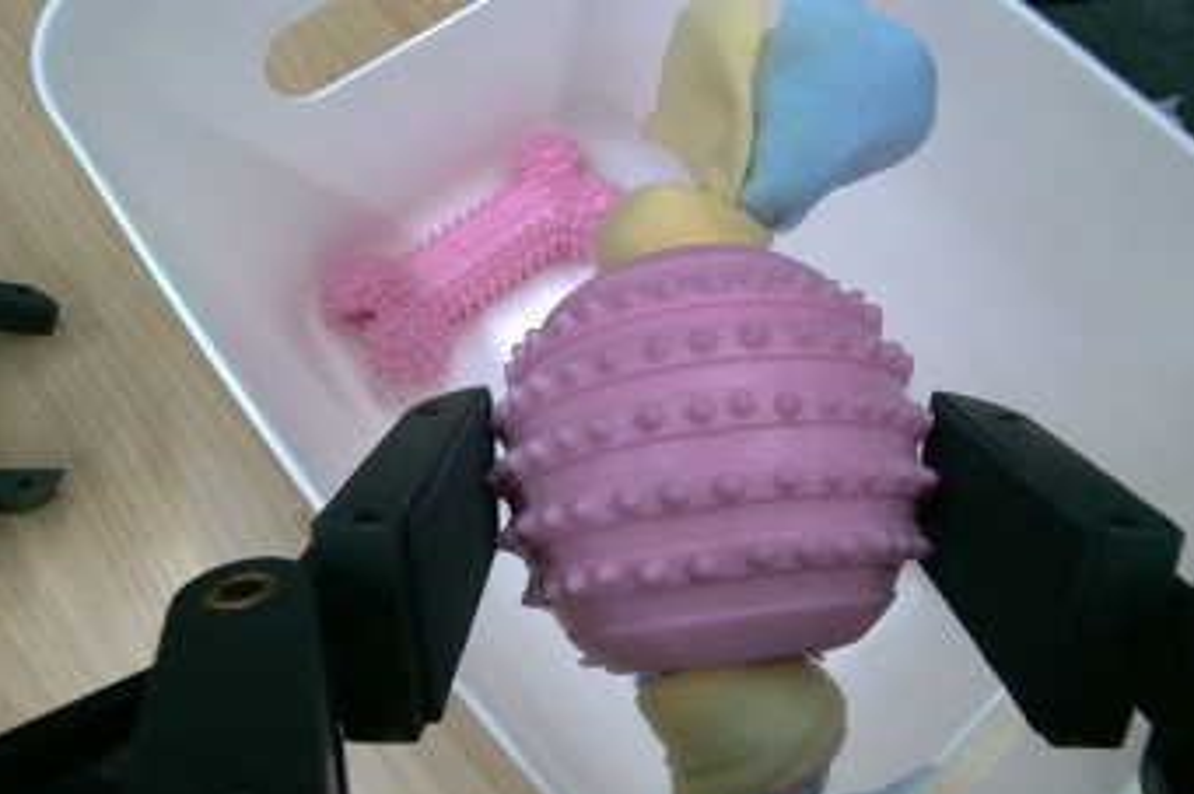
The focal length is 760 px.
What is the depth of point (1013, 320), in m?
0.223
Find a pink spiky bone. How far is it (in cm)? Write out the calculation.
Location: (407, 295)
Edge pixels: (365, 336), (582, 171)
Apparent size = √((582 - 365)² + (336 - 171)²) = 273 px
Physical size ≈ 10.3 cm
Depth = focal length · physical size / apparent size = 760 · 10.3 / 273 = 28.7 cm
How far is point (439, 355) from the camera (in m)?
0.277
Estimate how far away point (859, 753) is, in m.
0.210
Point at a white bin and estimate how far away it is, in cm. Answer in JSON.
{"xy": [1104, 292], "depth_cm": 19.4}
